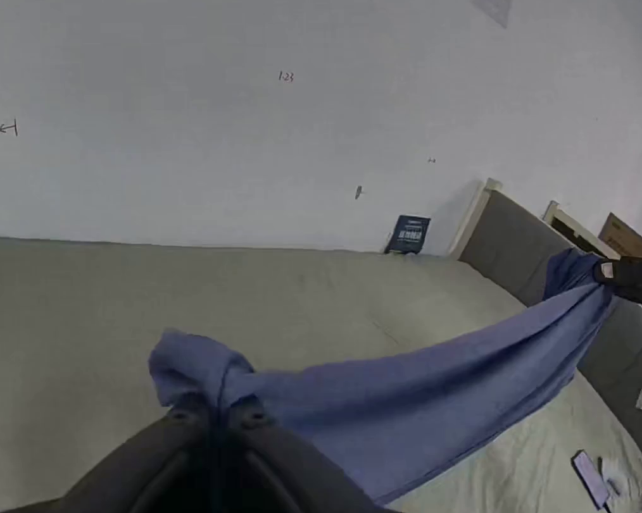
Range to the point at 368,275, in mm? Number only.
1067
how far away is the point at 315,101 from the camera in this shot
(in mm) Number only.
883
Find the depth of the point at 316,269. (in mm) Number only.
989
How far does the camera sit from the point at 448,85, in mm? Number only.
1061
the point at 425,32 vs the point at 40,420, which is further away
point at 425,32
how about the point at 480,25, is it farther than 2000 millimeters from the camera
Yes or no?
no
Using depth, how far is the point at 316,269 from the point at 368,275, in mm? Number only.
173
